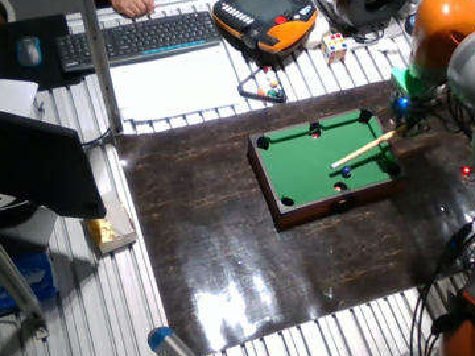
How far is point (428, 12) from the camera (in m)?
1.112
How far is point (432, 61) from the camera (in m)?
1.176
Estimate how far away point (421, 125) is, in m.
1.404
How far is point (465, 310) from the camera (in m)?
0.963
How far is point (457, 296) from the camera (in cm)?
99.6
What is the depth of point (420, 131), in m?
1.403
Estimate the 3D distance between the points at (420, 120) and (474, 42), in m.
0.410
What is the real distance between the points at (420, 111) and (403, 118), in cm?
11.5
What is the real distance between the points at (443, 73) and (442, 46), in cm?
9.1
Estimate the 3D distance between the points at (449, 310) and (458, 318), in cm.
3.1
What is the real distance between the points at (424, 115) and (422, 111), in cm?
2.4
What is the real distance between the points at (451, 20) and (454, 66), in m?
0.128
